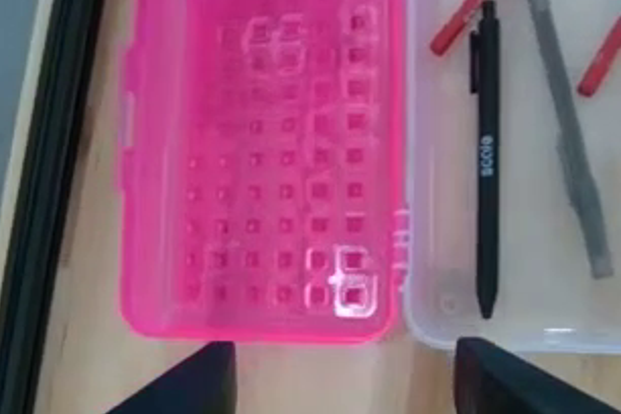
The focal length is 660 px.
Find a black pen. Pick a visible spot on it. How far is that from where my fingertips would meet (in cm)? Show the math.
Where the fingertips would meet: pixel (349, 373), depth: about 11.0 cm
Black pen: pixel (484, 39), depth: about 30.3 cm
Ahead = object depth - fingertip depth = 30.3 - 11.0 = 19.3 cm
Right of the fingertips: about 8.0 cm
Down from the fingertips: about -12.0 cm
Distance = sqrt(ahead^2 + right^2 + down^2) = sqrt(19.3^2 + 8.0^2 + (-12.0)^2) = 24.1 cm
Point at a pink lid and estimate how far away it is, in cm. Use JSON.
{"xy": [258, 167], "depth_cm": 33.4}
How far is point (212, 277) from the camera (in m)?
0.334
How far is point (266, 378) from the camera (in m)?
0.326
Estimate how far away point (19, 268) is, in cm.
35.6
